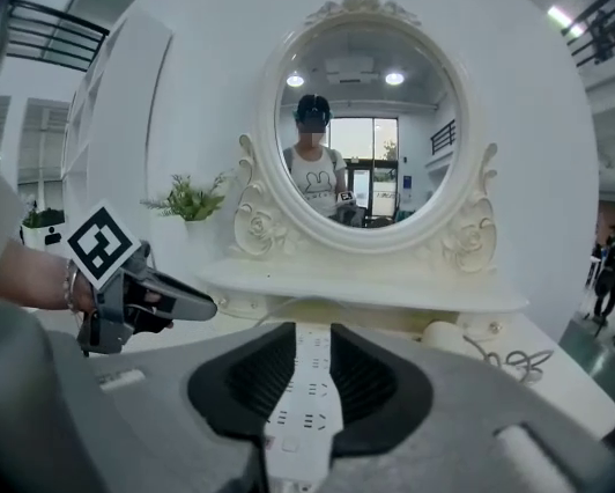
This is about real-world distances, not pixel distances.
point (262,256) to point (312,207) straight line = 17.9 cm
depth to point (312,207) = 39.5 cm
point (202,210) distance from lens = 40.8 cm
point (305,308) distance from lens = 40.4 cm
point (164,197) depth value = 33.5 cm
viewer distance to point (201,123) = 42.6 cm
range offset point (262,256) behind point (387,325) = 10.8 cm
